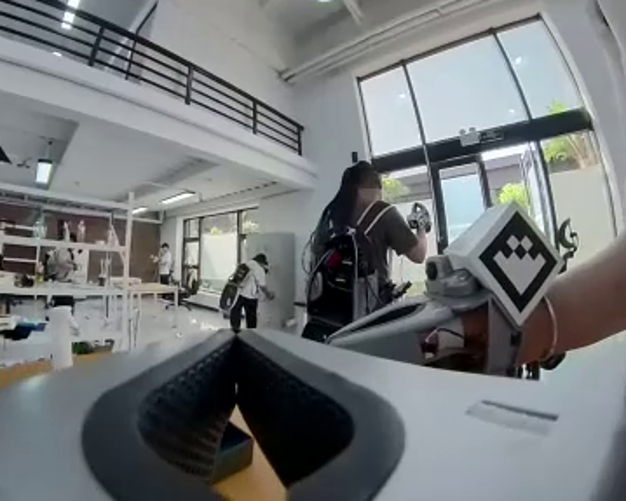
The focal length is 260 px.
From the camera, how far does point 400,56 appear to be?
409.3cm

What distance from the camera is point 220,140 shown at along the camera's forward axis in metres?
2.963

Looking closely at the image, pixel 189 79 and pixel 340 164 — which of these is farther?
pixel 340 164

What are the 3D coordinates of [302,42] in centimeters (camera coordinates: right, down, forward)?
(1.8, -431.3, 457.0)

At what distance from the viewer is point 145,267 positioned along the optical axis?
18.235ft

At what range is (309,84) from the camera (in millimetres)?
4880

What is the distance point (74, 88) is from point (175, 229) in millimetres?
4782

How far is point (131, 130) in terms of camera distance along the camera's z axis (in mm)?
2001

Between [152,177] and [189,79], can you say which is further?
[152,177]

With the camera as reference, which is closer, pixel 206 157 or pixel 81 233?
pixel 81 233

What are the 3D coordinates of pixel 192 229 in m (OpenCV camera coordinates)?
(-3.035, -0.479, 6.214)

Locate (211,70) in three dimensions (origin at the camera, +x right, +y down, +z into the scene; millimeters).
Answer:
(-1415, -2726, 3191)

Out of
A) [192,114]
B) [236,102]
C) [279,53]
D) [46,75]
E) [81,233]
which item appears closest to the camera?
[46,75]

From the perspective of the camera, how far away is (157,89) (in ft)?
8.052

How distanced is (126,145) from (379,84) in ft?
14.796

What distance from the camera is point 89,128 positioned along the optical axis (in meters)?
1.950

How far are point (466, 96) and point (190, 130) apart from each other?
168.01 inches

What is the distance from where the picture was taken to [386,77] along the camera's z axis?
438.8 centimetres

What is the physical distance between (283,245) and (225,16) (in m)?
4.234

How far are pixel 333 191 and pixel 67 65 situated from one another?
166.23 inches

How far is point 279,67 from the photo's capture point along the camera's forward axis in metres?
4.467

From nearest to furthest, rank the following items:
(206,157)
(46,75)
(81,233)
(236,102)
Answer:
(46,75)
(81,233)
(206,157)
(236,102)

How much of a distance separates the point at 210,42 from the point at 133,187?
316.9 cm
